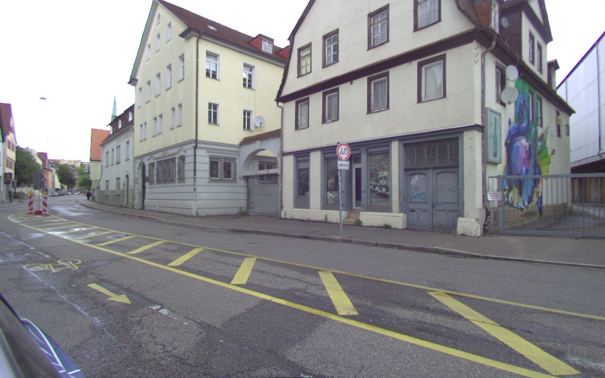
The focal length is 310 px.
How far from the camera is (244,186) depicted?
830 inches

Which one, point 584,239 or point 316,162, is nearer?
point 584,239

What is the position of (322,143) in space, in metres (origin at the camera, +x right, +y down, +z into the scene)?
(1.21, -2.10, 15.45)

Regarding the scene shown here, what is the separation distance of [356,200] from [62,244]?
11231 mm

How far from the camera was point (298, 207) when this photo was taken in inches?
657

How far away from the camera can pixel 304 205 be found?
1636 centimetres

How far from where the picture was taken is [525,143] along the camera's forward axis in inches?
554

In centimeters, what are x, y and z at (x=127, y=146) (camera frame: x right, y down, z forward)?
(-1622, -385, 2996)

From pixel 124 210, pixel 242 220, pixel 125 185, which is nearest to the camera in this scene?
pixel 242 220

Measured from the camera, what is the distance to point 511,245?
8852 millimetres

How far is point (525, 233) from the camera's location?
33.9 ft

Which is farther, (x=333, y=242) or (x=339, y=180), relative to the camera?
(x=339, y=180)

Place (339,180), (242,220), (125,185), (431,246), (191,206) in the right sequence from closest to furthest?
(431,246)
(339,180)
(242,220)
(191,206)
(125,185)

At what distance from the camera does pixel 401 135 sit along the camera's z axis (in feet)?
40.5

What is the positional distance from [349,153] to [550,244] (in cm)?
638

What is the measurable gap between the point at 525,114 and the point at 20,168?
82645 mm

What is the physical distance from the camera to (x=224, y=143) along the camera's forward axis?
66.4ft

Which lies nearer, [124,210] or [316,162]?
[316,162]

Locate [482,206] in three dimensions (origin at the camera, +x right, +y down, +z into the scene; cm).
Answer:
(627, 60, 1068)

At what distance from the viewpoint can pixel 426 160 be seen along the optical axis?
14206mm

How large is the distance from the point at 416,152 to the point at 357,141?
8.18 feet

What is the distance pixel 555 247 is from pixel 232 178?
55.7ft

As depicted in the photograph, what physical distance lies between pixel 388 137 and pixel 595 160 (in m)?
33.5
